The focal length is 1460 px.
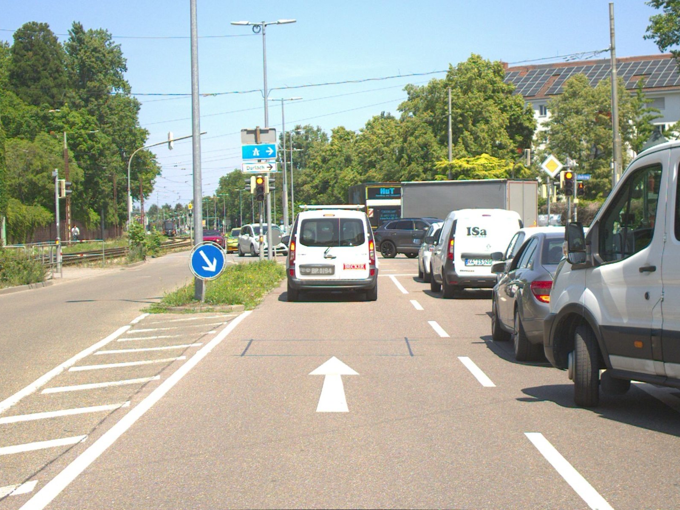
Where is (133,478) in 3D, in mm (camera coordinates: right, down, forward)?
(-1246, 1341, 8787)

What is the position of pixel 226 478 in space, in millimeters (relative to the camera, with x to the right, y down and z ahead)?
(-675, 1316, 8649)

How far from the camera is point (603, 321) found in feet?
38.5

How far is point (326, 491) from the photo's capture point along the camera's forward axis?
26.9ft

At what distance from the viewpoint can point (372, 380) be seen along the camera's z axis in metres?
14.3

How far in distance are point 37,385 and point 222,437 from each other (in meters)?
3.77

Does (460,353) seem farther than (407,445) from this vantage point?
Yes

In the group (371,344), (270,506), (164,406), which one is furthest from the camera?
(371,344)

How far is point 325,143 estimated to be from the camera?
49.6 metres

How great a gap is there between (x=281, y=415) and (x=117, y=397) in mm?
1897

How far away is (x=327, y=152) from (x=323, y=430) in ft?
129

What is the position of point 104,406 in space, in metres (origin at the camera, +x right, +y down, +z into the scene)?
(-1.96, 1.26, 12.12)

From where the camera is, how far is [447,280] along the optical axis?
31.7 m

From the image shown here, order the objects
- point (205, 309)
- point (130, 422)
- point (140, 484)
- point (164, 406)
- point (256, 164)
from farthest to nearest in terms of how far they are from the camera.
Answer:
point (256, 164) > point (205, 309) > point (164, 406) > point (130, 422) > point (140, 484)

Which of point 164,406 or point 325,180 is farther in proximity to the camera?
point 325,180

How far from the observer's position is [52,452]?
9.65 m

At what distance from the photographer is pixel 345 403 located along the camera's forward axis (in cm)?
1238

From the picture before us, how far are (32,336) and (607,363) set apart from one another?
1059cm

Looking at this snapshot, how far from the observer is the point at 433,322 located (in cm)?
2247

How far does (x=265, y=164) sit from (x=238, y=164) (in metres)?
0.98

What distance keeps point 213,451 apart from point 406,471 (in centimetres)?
145

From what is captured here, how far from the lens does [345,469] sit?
9086 mm
